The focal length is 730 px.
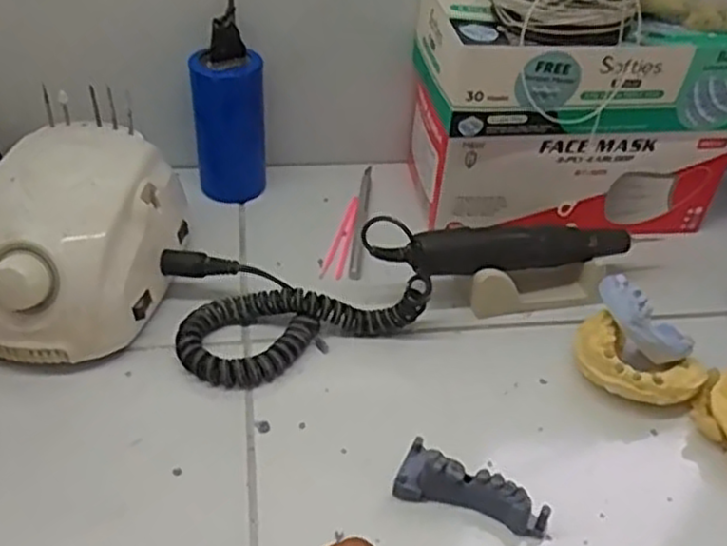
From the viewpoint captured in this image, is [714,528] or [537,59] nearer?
[714,528]

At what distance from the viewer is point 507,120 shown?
0.444 m

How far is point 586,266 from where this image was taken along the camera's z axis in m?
0.464

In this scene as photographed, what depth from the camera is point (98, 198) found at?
395 millimetres

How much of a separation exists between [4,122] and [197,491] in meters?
0.354

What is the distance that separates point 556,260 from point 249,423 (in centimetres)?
21.4

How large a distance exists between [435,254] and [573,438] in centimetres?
12.8

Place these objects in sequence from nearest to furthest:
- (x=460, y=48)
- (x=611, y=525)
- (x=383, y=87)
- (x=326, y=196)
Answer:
(x=611, y=525) < (x=460, y=48) < (x=326, y=196) < (x=383, y=87)

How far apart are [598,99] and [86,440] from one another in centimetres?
34.6

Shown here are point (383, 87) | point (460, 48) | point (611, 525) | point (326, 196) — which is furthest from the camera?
point (383, 87)

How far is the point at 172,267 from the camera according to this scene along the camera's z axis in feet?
1.419

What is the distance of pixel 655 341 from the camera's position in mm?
399

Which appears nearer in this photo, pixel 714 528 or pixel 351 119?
pixel 714 528

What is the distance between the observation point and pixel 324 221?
0.510 m

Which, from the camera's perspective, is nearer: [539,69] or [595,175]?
[539,69]

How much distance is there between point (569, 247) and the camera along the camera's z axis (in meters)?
0.455

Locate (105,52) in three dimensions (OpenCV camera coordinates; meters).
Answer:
(-0.212, -0.181, 0.593)

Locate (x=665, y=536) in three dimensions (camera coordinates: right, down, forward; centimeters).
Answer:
(14.4, 12.5, 34.9)

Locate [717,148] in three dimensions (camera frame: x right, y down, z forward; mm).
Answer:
(233, -82, 484)

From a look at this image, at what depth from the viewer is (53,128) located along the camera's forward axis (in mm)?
434

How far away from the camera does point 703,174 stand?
498 millimetres

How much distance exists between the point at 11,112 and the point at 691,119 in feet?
1.589

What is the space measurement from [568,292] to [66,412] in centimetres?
30.5
